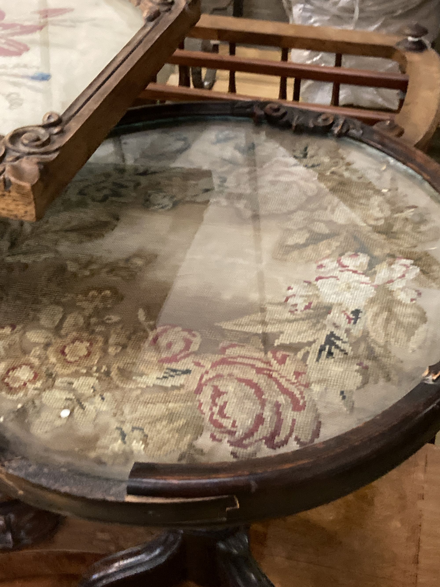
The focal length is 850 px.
(1) Which of the wooden slat at x=221, y=96 and the dark carved scroll ornament at x=307, y=121 is at the front, depth-wise?
Solution: I'd say the dark carved scroll ornament.
(2) Which has the larger depth value, the point at x=147, y=0 or the point at x=401, y=414?
Solution: The point at x=147, y=0 is deeper.
(3) Which one is more distant from the lens: the point at x=114, y=370 or the point at x=429, y=86?
Solution: That would be the point at x=429, y=86.
(4) How long would a straight line from the dark carved scroll ornament at x=307, y=121 to the wooden slat at x=221, y=96 be?
Solution: I get 16.3 in.
